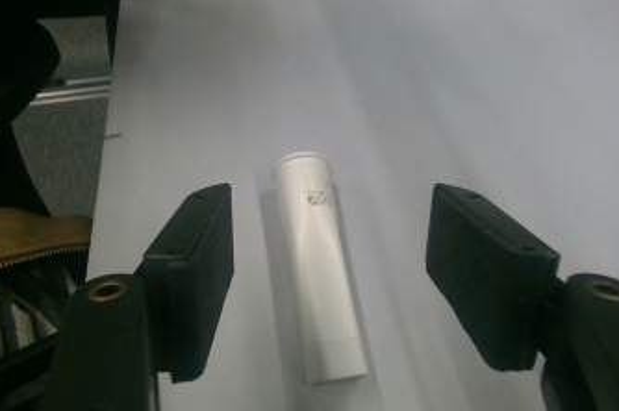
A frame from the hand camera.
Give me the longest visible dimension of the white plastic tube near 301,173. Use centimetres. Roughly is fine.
Approximately 9 cm.
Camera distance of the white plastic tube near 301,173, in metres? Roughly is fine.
Maybe 0.17 m.
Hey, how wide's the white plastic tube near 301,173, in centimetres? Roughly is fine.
2 cm wide.
